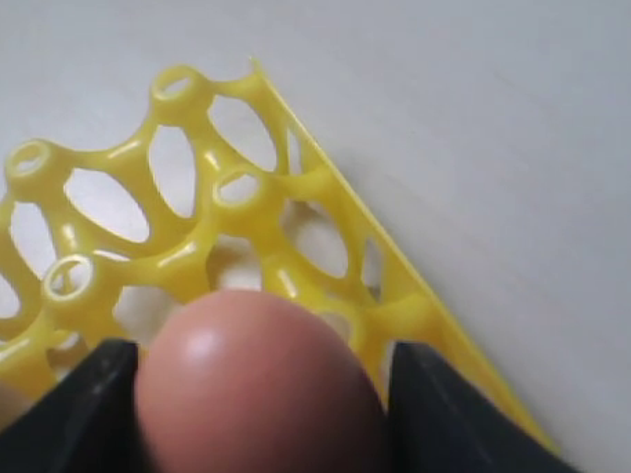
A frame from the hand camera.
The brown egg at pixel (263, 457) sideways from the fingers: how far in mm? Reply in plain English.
Taken left-right from the claw, the brown egg at pixel (263, 457) is located 1 mm to the left.
